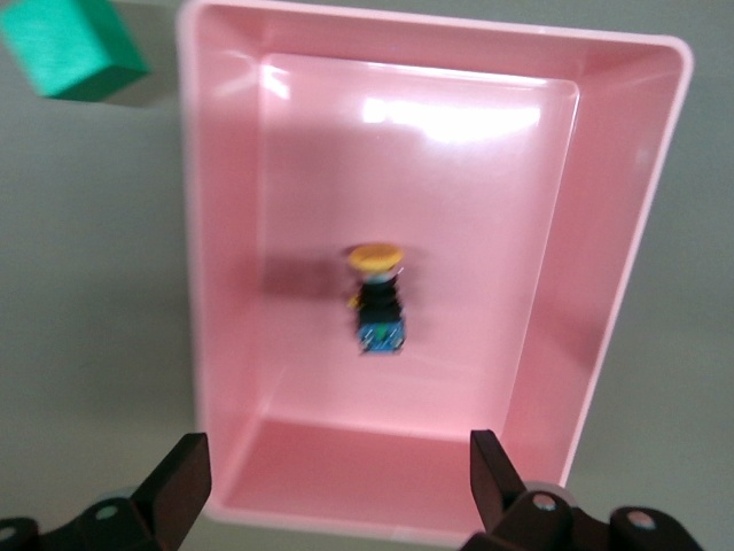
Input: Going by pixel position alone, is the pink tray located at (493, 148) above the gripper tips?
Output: yes
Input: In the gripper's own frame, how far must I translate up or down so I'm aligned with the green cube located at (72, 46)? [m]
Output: up: 0.183 m
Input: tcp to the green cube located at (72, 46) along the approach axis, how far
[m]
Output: 0.118 m
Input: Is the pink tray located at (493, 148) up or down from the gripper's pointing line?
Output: up
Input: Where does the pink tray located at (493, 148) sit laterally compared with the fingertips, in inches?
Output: right: 3.9 in
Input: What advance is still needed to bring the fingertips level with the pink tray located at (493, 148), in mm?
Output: 163 mm
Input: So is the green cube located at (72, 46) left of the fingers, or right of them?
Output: left
